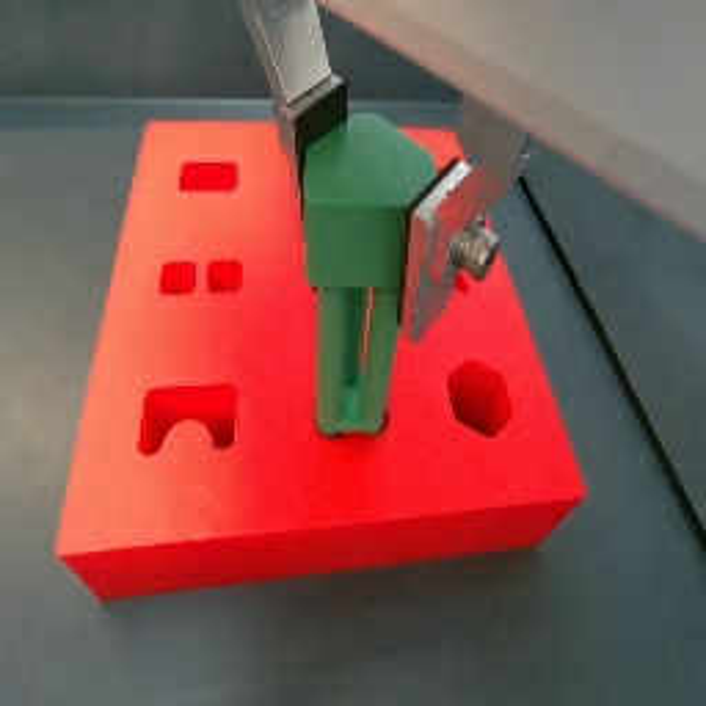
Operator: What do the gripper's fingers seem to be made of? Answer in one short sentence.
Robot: They seem to be mostly metal, with dark pads where they grip.
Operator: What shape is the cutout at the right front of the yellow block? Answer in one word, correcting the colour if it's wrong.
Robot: Red
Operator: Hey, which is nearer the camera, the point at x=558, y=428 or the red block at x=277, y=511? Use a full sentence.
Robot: Of the point at x=558, y=428 and the red block at x=277, y=511, nearest the camera position is the red block at x=277, y=511.
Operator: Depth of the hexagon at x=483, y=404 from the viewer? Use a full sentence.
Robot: The depth of the hexagon at x=483, y=404 is 24.0 cm.
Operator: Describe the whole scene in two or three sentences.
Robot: A metal gripper holds a green piece with long legs at an opening in a red block. The block has several other cutouts of different shapes in its top. It rests on a dark grey surface.
